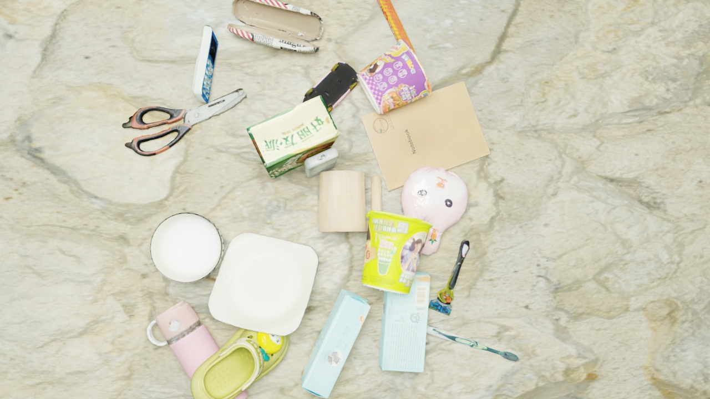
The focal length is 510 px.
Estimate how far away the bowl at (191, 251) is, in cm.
86.2
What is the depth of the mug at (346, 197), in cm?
89.3
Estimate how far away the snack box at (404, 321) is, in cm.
90.3
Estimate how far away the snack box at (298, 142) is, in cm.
80.0
